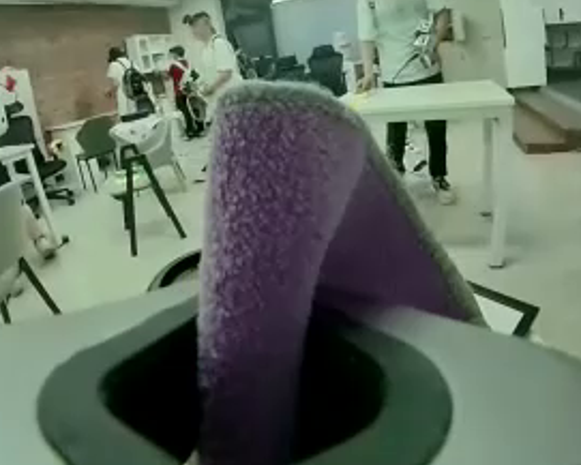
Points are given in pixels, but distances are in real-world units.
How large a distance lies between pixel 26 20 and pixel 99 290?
3.964m

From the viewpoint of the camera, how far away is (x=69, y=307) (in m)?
1.581

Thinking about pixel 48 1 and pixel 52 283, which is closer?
pixel 52 283

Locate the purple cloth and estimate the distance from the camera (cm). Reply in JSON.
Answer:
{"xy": [271, 253], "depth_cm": 7.7}

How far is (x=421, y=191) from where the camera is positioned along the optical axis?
220.3cm

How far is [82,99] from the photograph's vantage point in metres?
3.882

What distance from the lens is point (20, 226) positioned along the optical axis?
967 millimetres

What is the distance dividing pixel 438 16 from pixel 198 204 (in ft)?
7.240

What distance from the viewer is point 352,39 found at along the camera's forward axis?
4431 mm

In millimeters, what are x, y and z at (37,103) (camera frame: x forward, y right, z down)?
(3321, -3395, -1498)

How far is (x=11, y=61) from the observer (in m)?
2.833

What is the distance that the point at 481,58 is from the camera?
3.394 metres

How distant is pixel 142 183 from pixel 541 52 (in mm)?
4553

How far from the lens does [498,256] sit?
4.664 ft

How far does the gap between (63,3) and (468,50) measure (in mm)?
5669

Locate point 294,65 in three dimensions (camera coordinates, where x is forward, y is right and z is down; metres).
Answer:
(4.353, 0.100, -2.450)

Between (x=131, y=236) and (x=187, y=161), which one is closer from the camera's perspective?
(x=131, y=236)

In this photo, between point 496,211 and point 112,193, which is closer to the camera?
point 496,211
